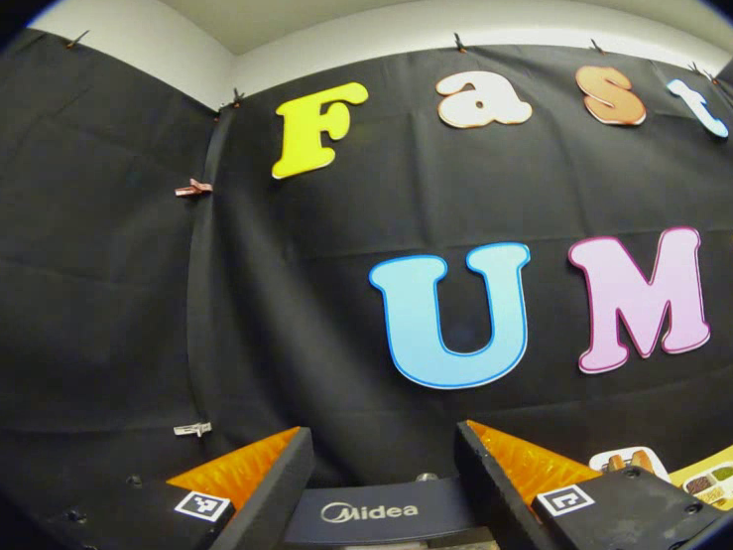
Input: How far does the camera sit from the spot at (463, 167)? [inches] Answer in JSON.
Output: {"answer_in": 26.6}
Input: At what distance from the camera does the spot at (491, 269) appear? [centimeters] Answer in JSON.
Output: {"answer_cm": 61.6}
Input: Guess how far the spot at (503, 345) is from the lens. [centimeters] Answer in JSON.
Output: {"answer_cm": 57.9}
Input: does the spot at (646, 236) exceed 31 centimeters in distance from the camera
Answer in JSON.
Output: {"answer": true}
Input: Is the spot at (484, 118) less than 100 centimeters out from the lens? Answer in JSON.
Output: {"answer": true}
